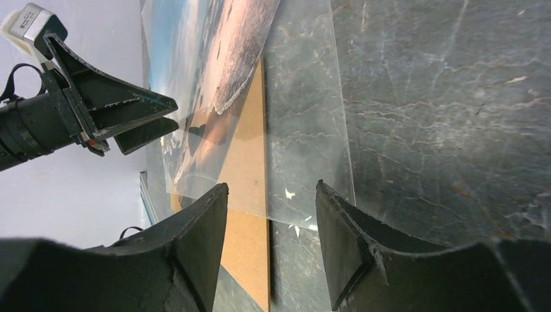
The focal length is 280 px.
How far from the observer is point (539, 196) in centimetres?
8.5

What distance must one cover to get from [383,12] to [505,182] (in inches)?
3.18

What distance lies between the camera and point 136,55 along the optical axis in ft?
1.970

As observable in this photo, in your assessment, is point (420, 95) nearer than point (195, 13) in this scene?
Yes

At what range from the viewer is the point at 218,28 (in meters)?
0.240

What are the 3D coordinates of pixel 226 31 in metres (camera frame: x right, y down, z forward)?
(-0.039, -0.103, 0.230)

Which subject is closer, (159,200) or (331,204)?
(331,204)

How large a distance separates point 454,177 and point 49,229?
2.918 ft

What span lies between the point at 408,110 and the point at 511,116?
35 mm

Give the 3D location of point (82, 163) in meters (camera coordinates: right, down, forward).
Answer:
(-0.458, 0.015, 0.667)

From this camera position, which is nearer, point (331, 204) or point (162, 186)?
point (331, 204)

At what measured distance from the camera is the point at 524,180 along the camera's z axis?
8.7 cm

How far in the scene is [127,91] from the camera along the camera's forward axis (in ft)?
0.903

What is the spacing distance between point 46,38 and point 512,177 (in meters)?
0.336

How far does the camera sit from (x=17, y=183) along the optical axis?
2.013 feet

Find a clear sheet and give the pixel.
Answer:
[305, 124]

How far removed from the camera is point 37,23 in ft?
0.902

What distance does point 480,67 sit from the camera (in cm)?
9.3
